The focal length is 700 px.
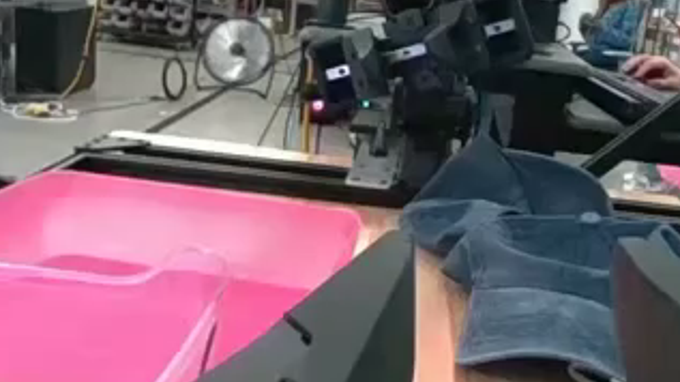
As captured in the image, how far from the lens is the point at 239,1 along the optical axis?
4444mm

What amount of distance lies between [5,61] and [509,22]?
375.3 centimetres

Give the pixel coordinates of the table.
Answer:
(438,361)

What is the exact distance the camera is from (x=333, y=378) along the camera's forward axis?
0.213 ft

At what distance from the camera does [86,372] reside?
1.379 ft

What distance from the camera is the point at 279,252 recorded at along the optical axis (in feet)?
1.639

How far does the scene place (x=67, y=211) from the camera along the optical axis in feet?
1.703

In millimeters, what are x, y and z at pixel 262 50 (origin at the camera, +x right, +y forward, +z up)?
(-422, 4048, 804)

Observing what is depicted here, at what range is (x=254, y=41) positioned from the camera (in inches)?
159.06

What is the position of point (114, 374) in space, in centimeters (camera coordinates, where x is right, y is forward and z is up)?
(-12.2, 41.8, -10.1)

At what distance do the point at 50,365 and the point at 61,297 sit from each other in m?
0.044

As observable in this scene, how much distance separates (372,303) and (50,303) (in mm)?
364

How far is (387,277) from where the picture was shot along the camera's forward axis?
0.088m

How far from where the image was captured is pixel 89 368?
1.376 ft
